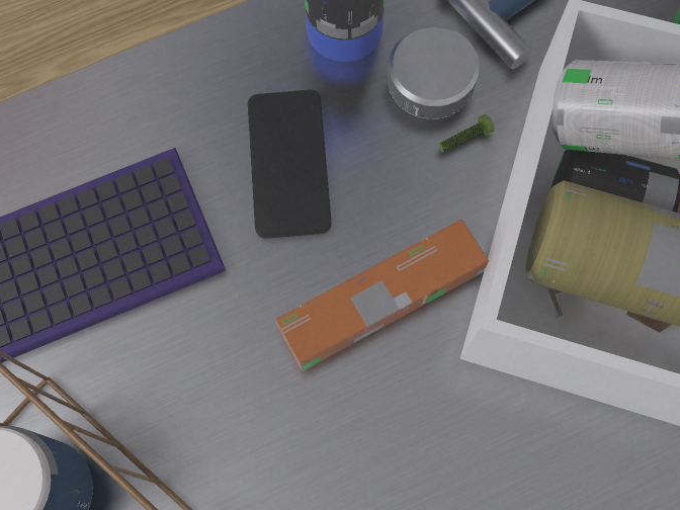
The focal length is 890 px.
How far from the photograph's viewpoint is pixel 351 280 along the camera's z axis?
2.528 ft

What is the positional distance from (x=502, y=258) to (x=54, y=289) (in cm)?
39.6

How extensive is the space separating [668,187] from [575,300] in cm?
12.6

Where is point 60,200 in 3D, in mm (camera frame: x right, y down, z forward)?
(-260, -50, 815)

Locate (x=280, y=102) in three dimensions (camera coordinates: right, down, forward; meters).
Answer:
(-0.057, -0.147, 0.855)

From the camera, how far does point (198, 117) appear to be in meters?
0.859

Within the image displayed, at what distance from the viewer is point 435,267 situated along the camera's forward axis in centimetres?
77.4

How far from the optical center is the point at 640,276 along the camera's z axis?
683 mm

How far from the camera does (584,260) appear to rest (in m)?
0.686

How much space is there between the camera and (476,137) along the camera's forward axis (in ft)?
2.795

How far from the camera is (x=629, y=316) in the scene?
2.605 feet

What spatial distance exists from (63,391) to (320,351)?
231 millimetres

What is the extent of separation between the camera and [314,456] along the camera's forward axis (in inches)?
29.94

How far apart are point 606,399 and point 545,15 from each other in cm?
38.4

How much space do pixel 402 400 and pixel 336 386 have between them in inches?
2.30

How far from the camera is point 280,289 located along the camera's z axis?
0.806 m

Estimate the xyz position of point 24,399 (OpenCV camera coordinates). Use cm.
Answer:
(-27.7, 12.7, 77.1)
